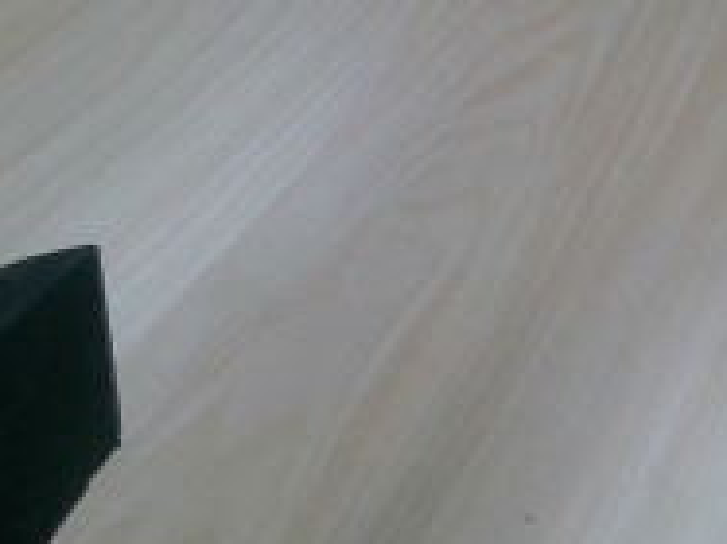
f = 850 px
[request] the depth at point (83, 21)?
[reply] 0.327 meters.
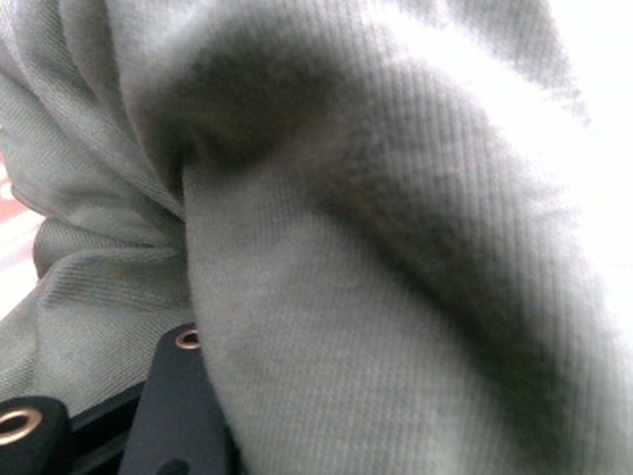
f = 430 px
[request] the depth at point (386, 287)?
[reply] 0.058 meters.
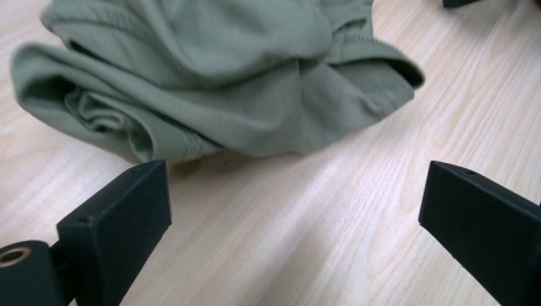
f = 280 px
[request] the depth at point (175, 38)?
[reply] 0.104 meters.
